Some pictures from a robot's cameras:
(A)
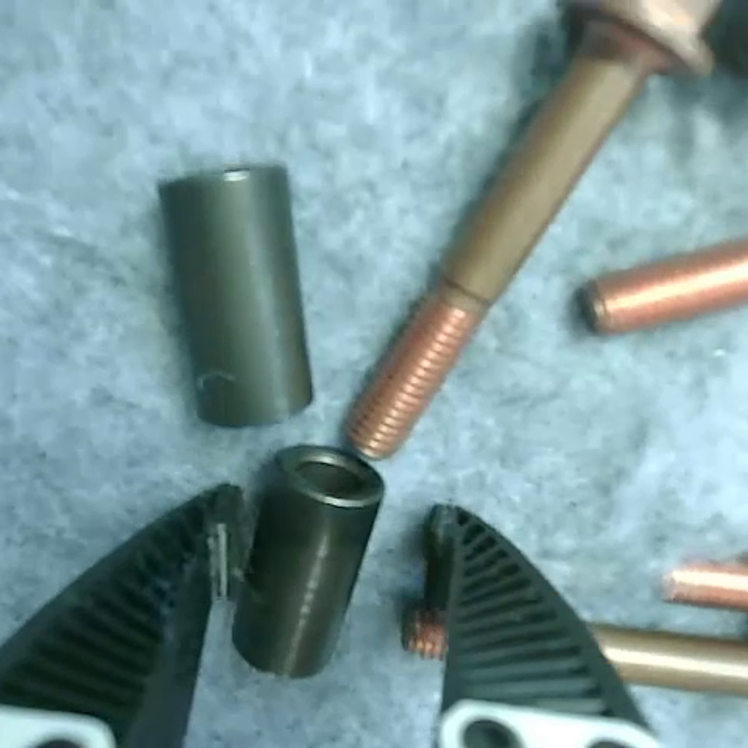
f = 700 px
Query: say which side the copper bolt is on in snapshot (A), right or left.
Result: right
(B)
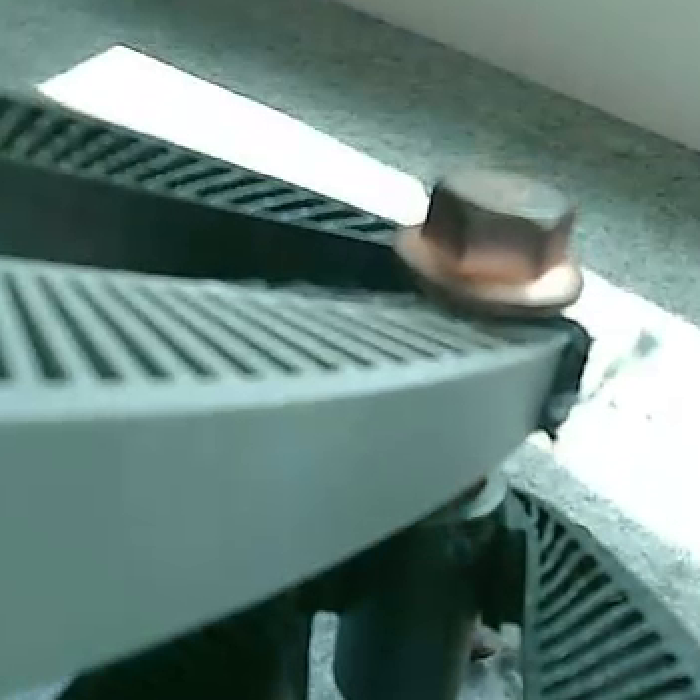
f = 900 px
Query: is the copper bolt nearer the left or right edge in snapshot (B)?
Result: right
